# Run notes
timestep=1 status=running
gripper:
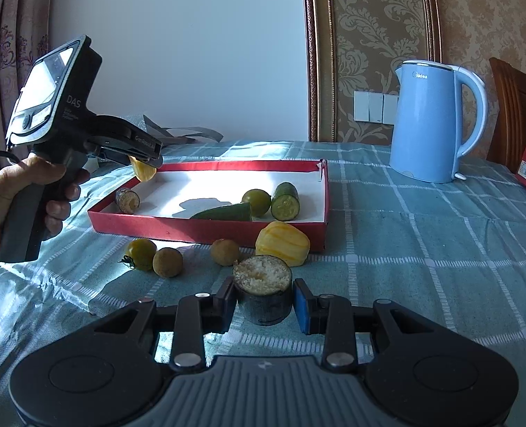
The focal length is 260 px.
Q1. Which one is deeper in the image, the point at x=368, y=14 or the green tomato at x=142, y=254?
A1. the point at x=368, y=14

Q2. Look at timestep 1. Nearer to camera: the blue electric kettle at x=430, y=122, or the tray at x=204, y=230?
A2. the tray

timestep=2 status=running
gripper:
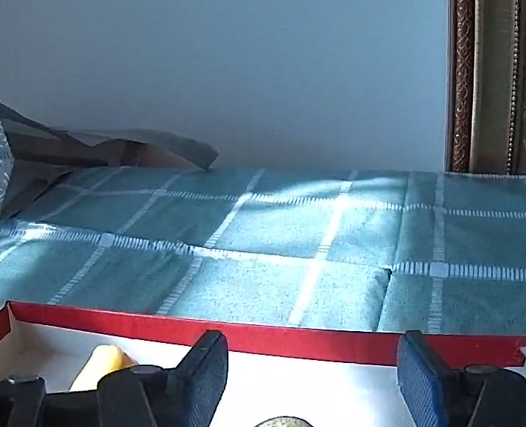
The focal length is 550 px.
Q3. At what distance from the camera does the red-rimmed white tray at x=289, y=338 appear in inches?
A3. 11.3 inches

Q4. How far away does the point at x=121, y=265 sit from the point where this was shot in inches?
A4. 17.0 inches

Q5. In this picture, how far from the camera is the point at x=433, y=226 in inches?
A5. 17.4 inches

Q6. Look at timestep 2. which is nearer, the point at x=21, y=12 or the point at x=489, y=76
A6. the point at x=489, y=76

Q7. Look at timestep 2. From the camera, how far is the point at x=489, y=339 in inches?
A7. 10.2 inches

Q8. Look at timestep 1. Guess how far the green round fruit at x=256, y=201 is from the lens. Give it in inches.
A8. 12.3 inches

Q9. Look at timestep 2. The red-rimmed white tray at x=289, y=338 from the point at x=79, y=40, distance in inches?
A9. 24.5 inches

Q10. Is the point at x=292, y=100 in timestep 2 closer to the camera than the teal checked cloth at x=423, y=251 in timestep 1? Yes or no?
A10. no

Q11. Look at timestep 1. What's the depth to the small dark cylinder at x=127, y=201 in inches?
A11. 13.7 inches

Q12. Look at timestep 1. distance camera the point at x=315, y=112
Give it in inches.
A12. 27.6 inches

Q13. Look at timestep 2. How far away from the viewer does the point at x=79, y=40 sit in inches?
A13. 29.4 inches

